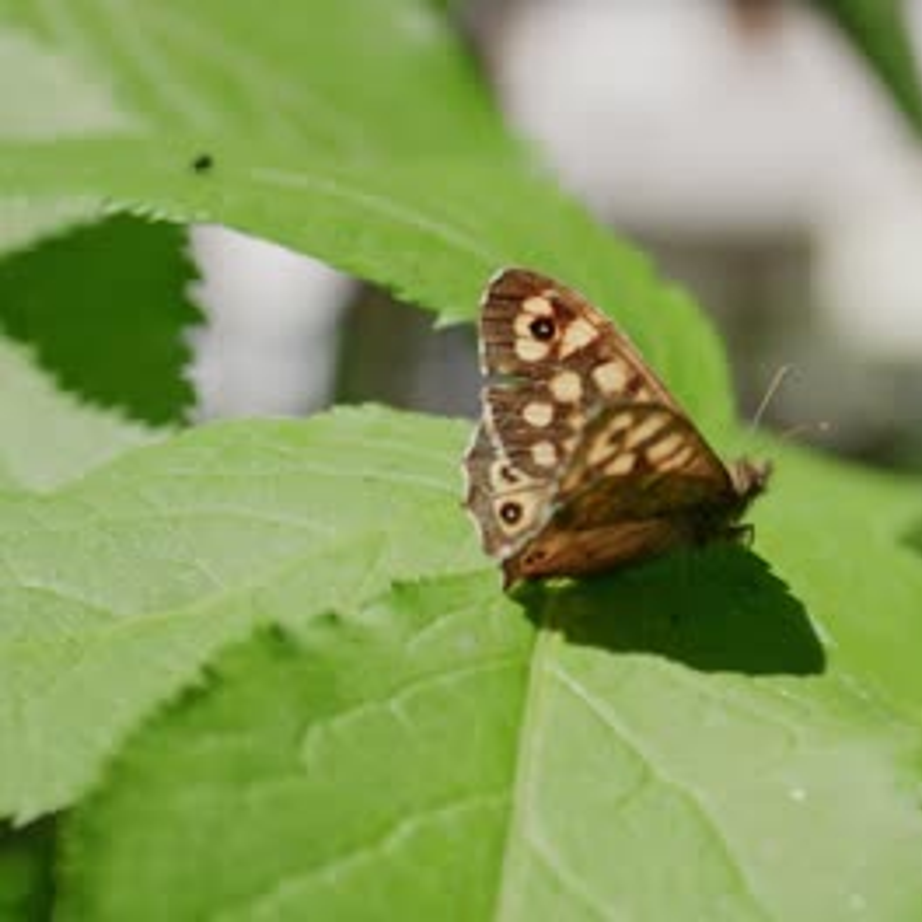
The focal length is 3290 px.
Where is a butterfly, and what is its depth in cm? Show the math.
Location: (584, 445)
Edge pixels: (483, 295), (665, 550)
Span in the image = sqrt((665 - 483)^2 + (550 - 295)^2) = 313 px
Actual span ≈ 2.5 cm
Distance = focal length * actual span / span in the image = 3290 * 2.5 / 313 = 26.3 cm
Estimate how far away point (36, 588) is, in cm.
24.3
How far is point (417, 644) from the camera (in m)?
0.236
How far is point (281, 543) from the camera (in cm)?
24.6
